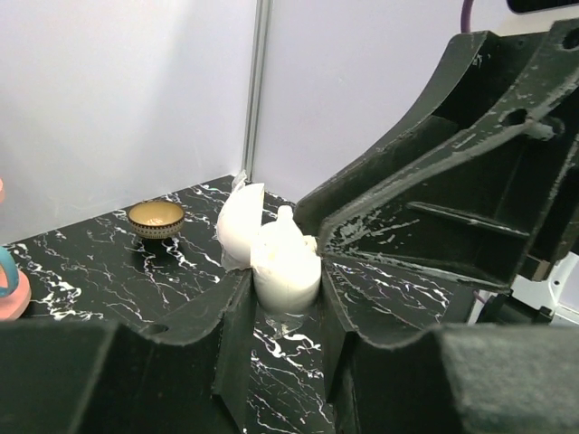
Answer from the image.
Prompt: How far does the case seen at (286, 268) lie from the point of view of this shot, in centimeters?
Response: About 11.5 cm from the camera.

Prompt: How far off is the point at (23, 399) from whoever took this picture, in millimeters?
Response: Approximately 30 mm.

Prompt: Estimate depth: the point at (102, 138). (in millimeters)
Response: Depth: 719 mm.

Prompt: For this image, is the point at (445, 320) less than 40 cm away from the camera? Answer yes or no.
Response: no

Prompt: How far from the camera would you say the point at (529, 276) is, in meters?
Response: I'd estimate 0.142 m.

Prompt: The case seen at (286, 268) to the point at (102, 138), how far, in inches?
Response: It comes to 29.1 in.

